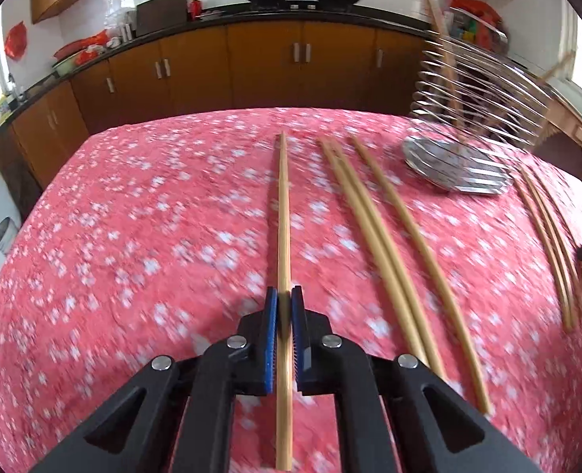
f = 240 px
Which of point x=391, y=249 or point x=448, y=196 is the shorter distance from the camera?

Point x=391, y=249 is the nearer one.

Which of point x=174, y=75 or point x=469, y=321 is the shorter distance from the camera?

Point x=469, y=321 is the nearer one.

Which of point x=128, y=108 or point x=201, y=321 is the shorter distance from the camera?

Point x=201, y=321 is the nearer one.

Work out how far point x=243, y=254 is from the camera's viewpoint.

145 mm from the camera.

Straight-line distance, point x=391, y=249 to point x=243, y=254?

It's about 92 mm.

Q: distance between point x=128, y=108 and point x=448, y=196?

Best guess: 1649 mm.

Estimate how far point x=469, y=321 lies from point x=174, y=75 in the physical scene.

Looks like 1474 mm.

